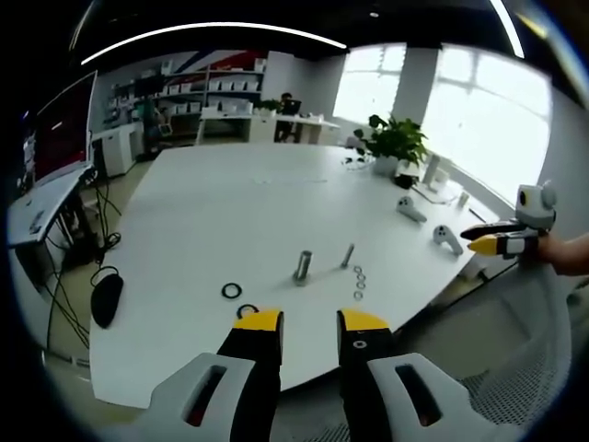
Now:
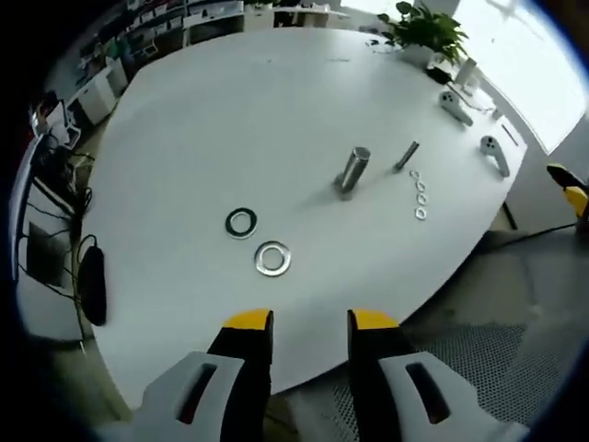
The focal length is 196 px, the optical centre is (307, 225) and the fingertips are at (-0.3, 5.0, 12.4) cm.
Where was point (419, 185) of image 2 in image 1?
[360, 276]
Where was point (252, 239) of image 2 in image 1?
[238, 301]
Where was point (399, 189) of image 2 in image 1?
[343, 279]
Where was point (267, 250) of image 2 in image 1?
[245, 310]
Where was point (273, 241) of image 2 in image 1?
[250, 305]
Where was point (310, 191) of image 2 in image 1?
[277, 278]
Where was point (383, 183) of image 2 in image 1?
[331, 276]
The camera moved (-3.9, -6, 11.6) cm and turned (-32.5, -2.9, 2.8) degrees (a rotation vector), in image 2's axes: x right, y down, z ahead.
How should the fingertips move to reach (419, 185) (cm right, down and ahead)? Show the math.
In image 1: (360, 276)
Lens distortion: too large to triangulate
Estimated depth ≈ 25.4 cm
Right of the camera ≈ 16.7 cm
Down from the camera ≈ -5.9 cm
Offset = (right, down, depth) - fingertips = (16.7, -5.9, 25.4) - (-0.3, 5.0, 12.4) = (17.0, -10.9, 13.0) cm
If I closed now, would that point be between the fingertips? no
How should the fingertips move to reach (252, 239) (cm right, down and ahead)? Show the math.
In image 1: (238, 301)
Lens distortion: too large to triangulate
Estimated depth ≈ 19.9 cm
Right of the camera ≈ -5.8 cm
Down from the camera ≈ 1.5 cm
Offset = (right, down, depth) - fingertips = (-5.8, 1.5, 19.9) - (-0.3, 5.0, 12.4) = (-5.5, -3.5, 7.5) cm
If I closed now, would that point be between the fingertips? no
